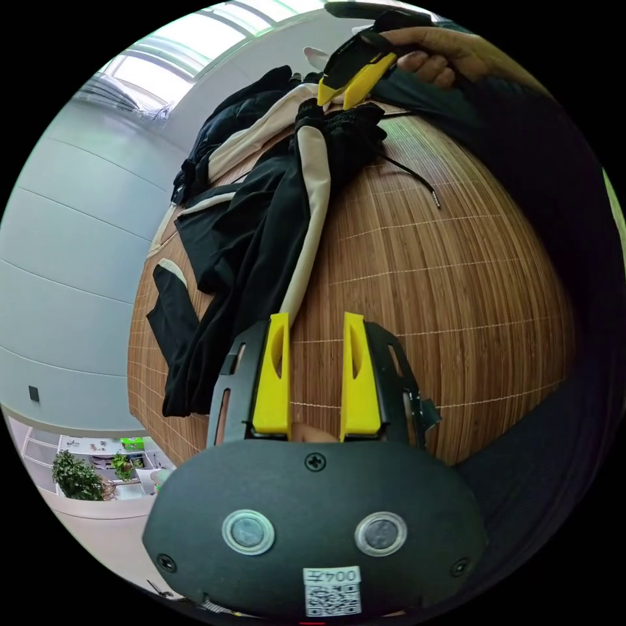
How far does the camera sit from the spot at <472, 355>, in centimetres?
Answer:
12.9 centimetres
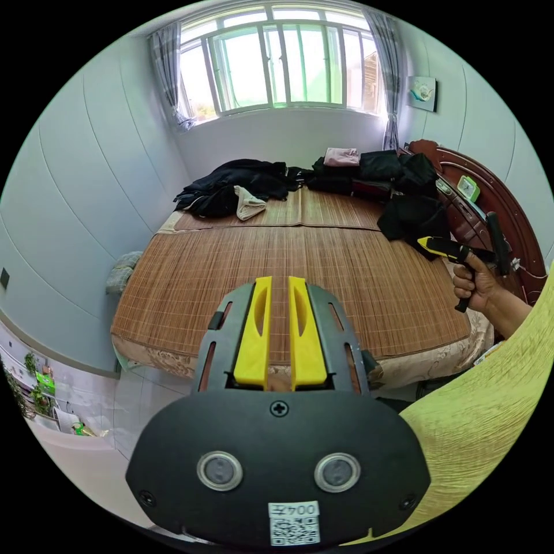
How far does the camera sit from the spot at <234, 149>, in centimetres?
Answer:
159.9 centimetres
